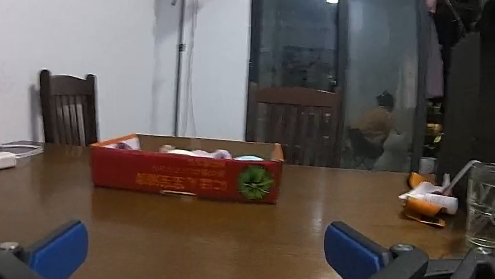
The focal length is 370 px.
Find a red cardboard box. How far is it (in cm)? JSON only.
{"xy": [147, 168], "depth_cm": 60.2}
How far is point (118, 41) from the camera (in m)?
1.775
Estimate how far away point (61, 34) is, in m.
1.277
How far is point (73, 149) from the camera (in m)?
0.967
